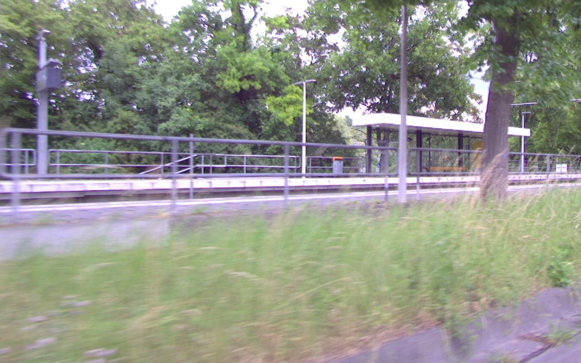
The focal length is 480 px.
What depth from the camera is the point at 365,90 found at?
84.7 ft

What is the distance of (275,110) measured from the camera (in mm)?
23952

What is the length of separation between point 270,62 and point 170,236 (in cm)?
2053

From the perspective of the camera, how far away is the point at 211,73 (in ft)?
81.1

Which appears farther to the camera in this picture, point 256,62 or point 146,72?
point 146,72

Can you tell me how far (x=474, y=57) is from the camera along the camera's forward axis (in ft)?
22.6

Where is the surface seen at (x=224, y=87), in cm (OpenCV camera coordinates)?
(-328, -457, 2467)

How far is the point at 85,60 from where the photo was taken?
29437 millimetres

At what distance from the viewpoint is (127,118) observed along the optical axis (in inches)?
940

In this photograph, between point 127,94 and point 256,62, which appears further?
point 127,94

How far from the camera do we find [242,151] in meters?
24.3

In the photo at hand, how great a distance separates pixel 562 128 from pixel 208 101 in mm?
29284

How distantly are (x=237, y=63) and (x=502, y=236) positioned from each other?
19.6 meters

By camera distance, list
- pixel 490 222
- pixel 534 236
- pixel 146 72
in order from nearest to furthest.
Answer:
pixel 534 236
pixel 490 222
pixel 146 72

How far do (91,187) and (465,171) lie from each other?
390 inches

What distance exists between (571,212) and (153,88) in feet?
67.9

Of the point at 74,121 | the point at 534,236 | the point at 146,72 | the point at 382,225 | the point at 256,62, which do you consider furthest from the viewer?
the point at 146,72

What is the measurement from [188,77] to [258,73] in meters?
3.61

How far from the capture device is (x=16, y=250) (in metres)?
4.81

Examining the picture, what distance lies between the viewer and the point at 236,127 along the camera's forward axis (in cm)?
2418

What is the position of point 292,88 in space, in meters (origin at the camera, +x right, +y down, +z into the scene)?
(0.17, -4.64, 25.06)

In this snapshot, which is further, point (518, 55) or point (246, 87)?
point (246, 87)

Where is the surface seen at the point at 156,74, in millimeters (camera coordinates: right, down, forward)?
(-6242, -4894, 23565)
